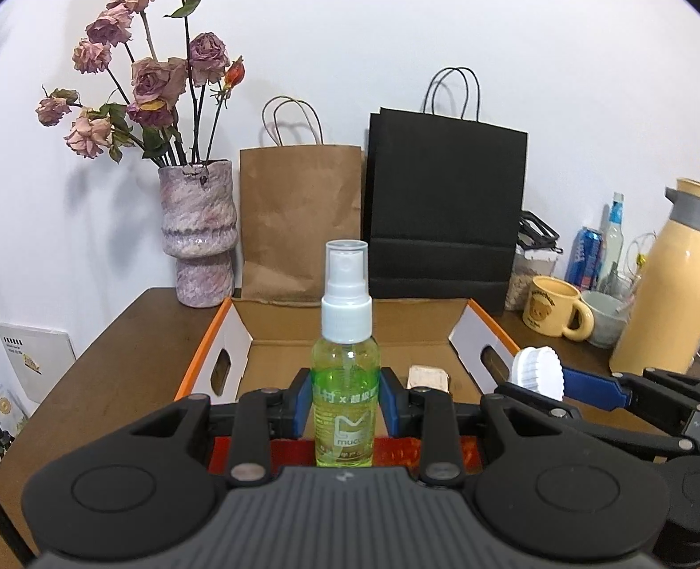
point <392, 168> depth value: 47 centimeters
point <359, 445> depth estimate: 14 centimeters
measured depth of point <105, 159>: 52 centimeters
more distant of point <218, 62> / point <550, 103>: Point <550, 103>
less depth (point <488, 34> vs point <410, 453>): Point <410, 453>
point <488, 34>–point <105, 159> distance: 81 centimeters
